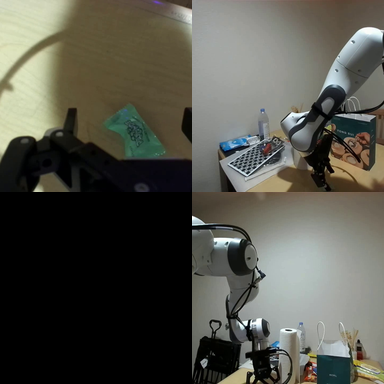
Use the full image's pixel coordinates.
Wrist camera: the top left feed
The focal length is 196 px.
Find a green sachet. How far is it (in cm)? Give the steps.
Location: (138, 133)
Opposite edges: (124, 144), (148, 126)
Span in pixels = sqrt((148 - 124)**2 + (144 - 126)**2) = 30 px
Real span ~ 2.9 cm
Depth = focal length * real span / span in pixels = 196 * 2.9 / 30 = 18.9 cm
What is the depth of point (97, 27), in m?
0.225
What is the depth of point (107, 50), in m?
0.218
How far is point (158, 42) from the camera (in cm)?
20.9
